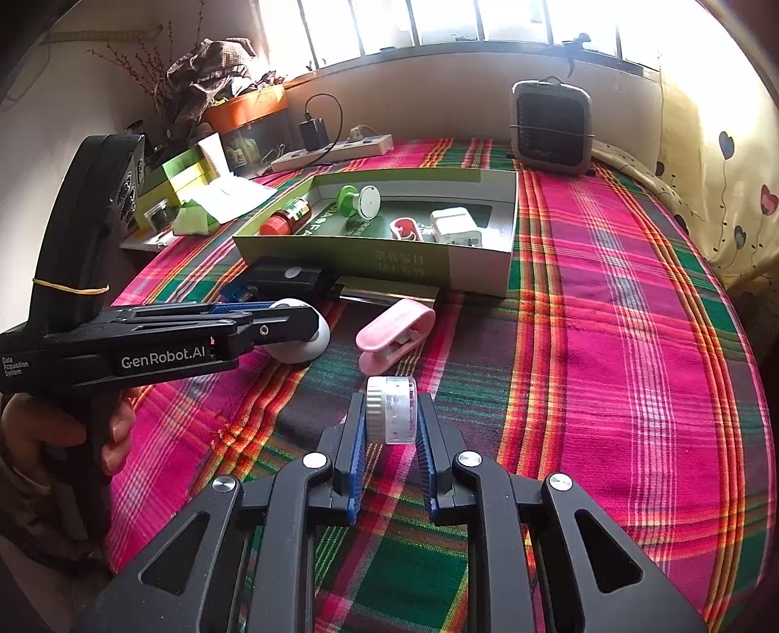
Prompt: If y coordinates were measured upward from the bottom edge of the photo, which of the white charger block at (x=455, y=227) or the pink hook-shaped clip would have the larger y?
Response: the white charger block

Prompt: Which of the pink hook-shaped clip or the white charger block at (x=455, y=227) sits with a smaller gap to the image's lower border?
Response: the pink hook-shaped clip

